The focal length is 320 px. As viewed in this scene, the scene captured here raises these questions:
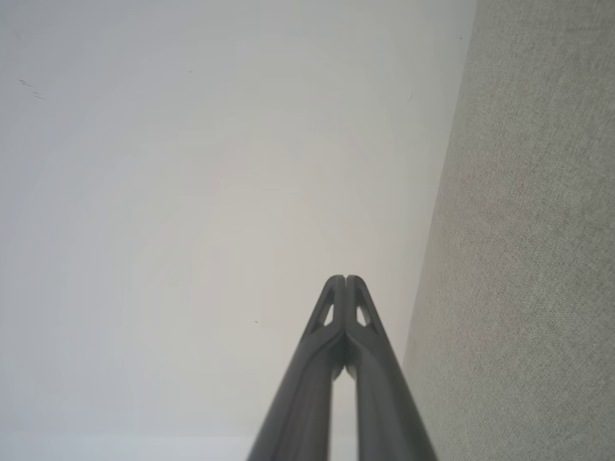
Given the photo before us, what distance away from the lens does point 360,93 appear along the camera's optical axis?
18.25 inches

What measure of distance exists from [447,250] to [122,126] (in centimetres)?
47.6

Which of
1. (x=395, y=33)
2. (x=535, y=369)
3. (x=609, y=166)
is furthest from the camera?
(x=395, y=33)

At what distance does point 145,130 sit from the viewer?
19.06 inches

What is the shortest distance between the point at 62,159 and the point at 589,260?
0.63m

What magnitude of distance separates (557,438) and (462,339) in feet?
0.41

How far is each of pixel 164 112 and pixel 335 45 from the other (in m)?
0.26

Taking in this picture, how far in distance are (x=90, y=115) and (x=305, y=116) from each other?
11.99 inches

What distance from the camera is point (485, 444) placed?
23.9 cm

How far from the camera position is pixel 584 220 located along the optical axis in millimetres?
141

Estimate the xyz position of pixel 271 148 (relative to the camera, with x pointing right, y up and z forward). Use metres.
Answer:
(-0.054, 0.126, 0.500)

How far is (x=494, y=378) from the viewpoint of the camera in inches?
8.88

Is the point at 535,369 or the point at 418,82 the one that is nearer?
the point at 535,369

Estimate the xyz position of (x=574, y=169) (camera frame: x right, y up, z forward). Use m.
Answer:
(0.137, 0.031, 0.147)

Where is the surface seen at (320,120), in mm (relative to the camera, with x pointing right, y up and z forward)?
(21, 166, 482)

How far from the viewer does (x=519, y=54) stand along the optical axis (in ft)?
0.65

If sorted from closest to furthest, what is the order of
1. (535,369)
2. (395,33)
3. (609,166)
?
(609,166) → (535,369) → (395,33)

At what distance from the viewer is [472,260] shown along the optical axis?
10.44 inches

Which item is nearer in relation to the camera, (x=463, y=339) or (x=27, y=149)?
(x=463, y=339)

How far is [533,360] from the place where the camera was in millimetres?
179

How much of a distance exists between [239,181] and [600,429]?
0.49 metres

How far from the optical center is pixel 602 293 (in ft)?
0.43

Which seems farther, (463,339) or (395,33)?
(395,33)
